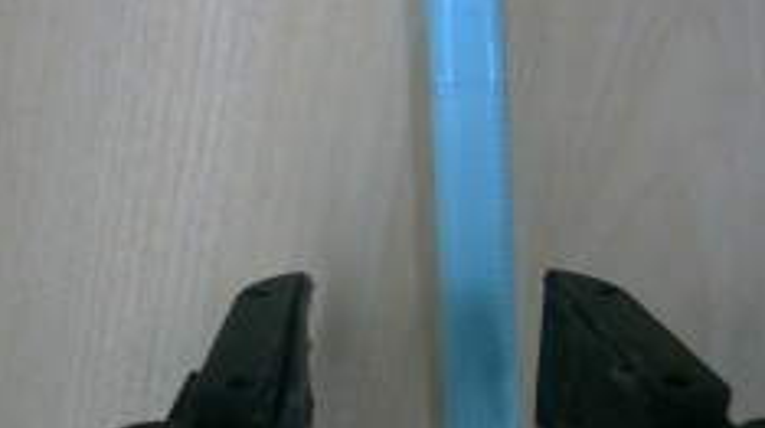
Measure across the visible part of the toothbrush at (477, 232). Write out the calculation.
Physical size ~ 1.1 cm
Opposite edges: (439, 234), (508, 231)
Size in pixels = sqrt((508 - 439)**2 + (234 - 231)**2) = 69 px
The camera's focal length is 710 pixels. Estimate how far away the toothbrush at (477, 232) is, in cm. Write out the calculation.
Distance = focal length * physical size / size in pixels = 710 * 1.1 / 69 = 11.3 cm
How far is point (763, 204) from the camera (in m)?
0.12
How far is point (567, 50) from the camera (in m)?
0.12
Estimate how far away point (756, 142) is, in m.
0.12
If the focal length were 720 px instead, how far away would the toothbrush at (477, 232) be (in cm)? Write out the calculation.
Distance = focal length * physical size / size in pixels = 720 * 1.1 / 69 = 11.5 cm
